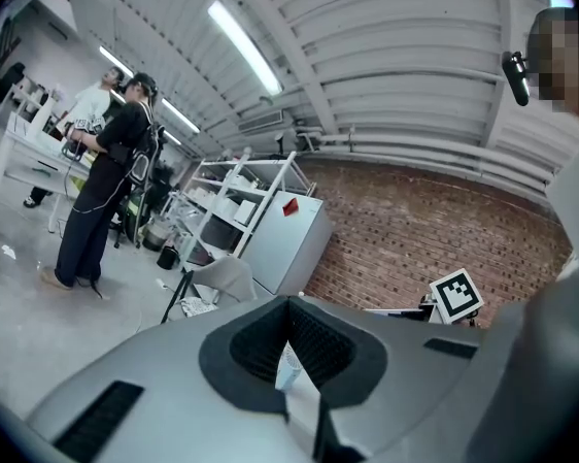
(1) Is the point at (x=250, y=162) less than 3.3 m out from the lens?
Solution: Yes
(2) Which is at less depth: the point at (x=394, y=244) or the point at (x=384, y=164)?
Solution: The point at (x=394, y=244)
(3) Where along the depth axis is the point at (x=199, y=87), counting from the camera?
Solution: 1.95 m
